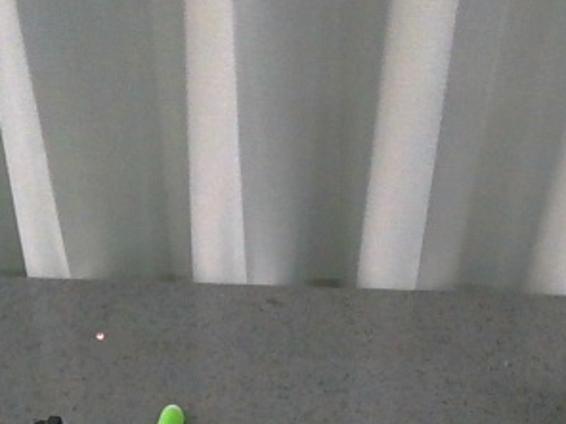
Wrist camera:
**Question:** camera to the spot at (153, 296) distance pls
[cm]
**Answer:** ~64.4 cm

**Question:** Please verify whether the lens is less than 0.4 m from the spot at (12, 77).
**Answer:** no

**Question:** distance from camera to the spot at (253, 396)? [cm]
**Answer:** ~52.9 cm

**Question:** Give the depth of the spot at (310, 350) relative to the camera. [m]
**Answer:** ~0.582 m

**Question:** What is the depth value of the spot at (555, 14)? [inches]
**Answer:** ~23.3 in

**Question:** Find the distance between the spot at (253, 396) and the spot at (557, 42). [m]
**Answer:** ~0.358 m

